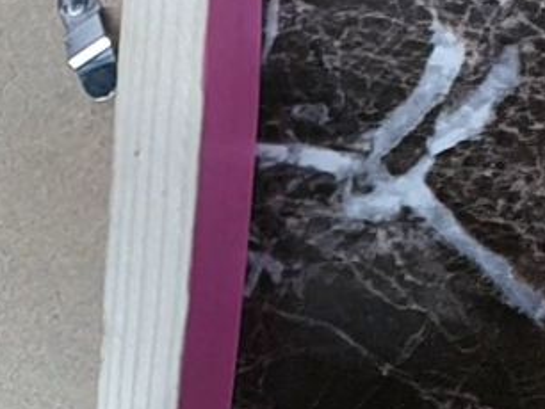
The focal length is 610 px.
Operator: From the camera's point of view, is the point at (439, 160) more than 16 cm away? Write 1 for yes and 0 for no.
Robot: 0
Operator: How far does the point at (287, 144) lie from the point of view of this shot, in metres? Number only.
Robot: 0.097
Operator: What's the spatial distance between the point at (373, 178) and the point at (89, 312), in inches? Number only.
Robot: 2.1
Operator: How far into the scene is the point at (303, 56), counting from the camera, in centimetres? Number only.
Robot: 9.5
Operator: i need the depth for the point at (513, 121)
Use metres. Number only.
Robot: 0.084
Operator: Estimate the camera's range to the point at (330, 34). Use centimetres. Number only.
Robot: 9.4
